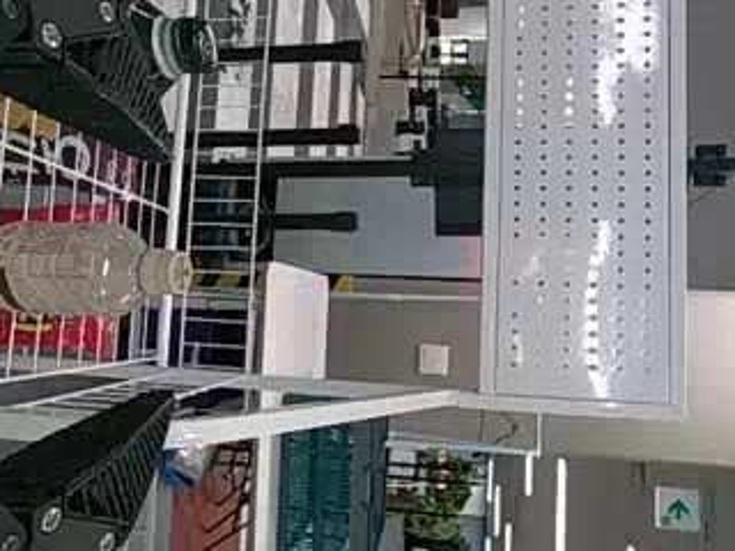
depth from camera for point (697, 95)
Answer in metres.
2.881 m
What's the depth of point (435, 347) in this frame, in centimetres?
212.6 cm
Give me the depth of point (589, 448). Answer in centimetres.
201.0 cm
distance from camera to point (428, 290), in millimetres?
2207 mm
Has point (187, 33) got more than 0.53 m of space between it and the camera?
nope
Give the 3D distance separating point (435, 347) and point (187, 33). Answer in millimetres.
1914 mm
